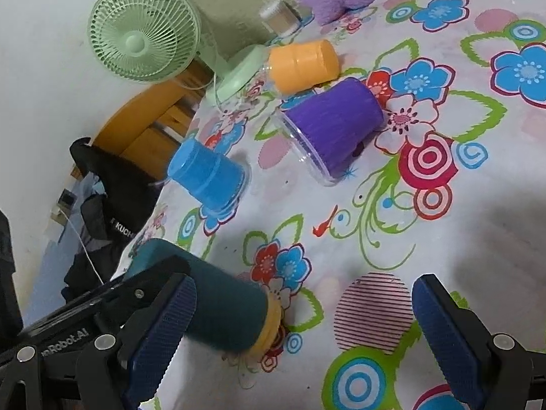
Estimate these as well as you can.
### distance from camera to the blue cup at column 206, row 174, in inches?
approximately 13.0 in

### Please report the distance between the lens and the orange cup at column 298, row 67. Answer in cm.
approximately 34.7 cm

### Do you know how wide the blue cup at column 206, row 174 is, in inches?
approximately 2.3 in

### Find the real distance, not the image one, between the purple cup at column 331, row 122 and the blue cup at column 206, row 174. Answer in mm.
approximately 161 mm

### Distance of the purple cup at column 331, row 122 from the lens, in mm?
approximately 239 mm

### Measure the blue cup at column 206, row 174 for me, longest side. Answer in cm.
approximately 9.1 cm

